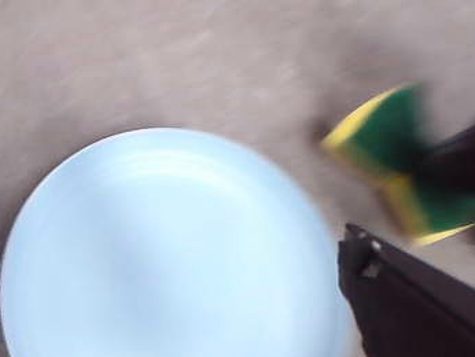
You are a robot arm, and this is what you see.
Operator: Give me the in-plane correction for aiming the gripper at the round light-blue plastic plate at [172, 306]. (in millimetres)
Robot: right 15, down 161
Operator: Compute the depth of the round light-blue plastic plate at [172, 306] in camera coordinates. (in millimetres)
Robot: 370
